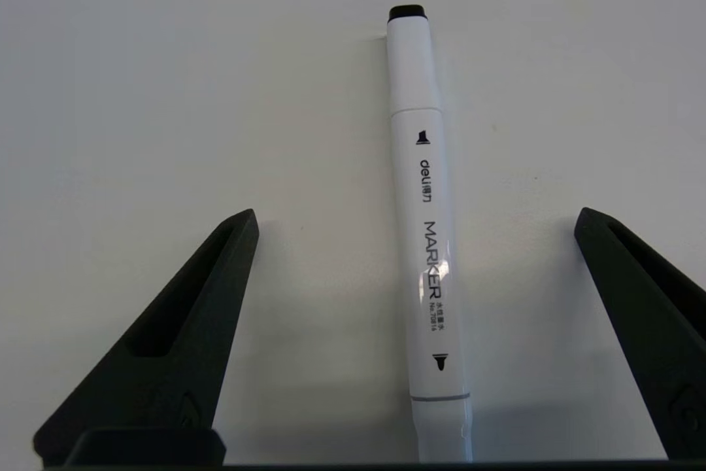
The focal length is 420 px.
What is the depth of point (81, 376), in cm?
13.6
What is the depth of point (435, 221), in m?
0.12
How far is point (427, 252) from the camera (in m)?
0.12
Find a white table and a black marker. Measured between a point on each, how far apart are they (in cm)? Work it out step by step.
White table: pixel (130, 118), depth ~ 15.4 cm
Black marker: pixel (429, 261), depth ~ 12.2 cm
Difference across the image ~ 11.9 cm
Depth difference = 15.4 - 12.2 = 3.2 cm
Straight-line distance = sqrt(difference across the image**2 + depth difference**2) = sqrt(11.9**2 + 3.2**2) = 12.3 cm
